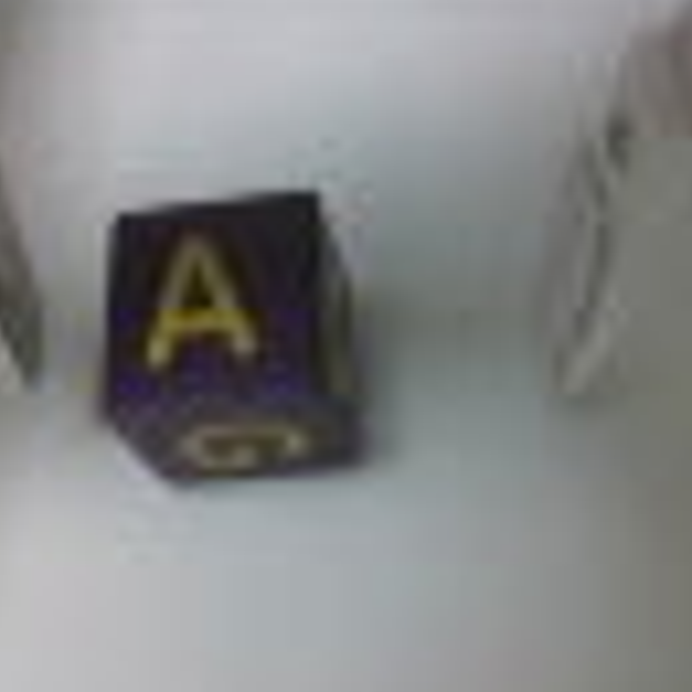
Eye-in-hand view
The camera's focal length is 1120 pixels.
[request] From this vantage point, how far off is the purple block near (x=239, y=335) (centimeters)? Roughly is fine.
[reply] 18 cm
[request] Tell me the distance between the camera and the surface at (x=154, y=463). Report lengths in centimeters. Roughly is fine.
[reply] 20 cm
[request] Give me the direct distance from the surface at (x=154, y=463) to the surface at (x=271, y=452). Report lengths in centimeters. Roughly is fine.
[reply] 2 cm
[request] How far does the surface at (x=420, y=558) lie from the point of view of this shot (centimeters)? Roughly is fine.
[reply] 20 cm
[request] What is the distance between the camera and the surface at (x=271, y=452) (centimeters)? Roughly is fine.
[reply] 20 cm
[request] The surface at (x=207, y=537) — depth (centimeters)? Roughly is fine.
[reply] 20 cm
